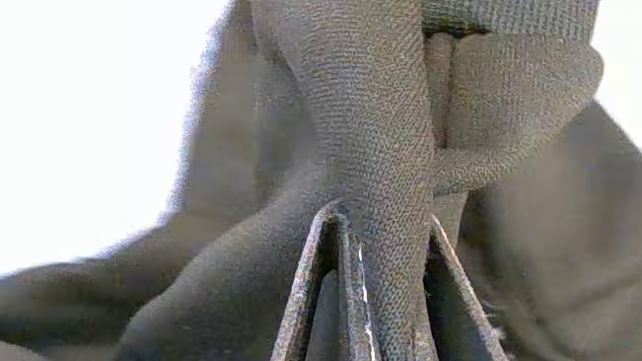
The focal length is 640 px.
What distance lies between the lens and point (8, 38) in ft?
1.07

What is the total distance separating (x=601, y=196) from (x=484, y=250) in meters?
0.07

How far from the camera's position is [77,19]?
0.34 metres

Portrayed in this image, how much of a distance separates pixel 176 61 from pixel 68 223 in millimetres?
109

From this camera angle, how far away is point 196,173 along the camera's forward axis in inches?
11.26

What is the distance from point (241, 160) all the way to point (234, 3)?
12.0 centimetres

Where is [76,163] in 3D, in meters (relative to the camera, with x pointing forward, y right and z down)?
(0.285, -0.108, -0.007)

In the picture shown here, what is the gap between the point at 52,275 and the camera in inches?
8.64

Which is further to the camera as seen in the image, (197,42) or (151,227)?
(197,42)

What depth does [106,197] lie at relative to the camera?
0.28 metres

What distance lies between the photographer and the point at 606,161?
0.31m

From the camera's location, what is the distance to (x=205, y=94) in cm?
31.9

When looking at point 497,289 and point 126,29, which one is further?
point 126,29

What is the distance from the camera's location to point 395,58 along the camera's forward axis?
118mm

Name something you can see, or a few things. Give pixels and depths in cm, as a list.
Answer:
- garment (365, 73): 11.6 cm

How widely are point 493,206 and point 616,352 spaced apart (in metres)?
0.08

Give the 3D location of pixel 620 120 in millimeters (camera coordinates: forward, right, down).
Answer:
(338, 156, -31)
